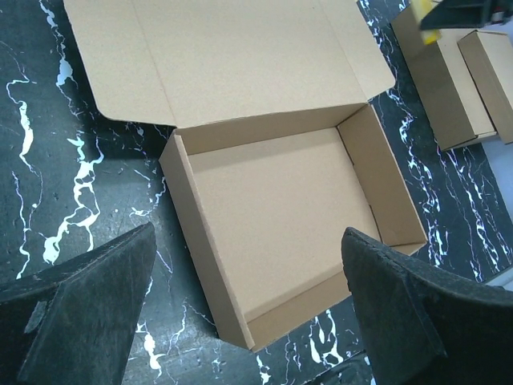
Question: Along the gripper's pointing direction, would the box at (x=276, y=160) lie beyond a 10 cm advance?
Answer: yes

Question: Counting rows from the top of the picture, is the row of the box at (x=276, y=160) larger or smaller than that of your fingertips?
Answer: smaller

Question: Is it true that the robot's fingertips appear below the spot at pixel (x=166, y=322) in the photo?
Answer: no

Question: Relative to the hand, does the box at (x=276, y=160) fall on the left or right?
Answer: right

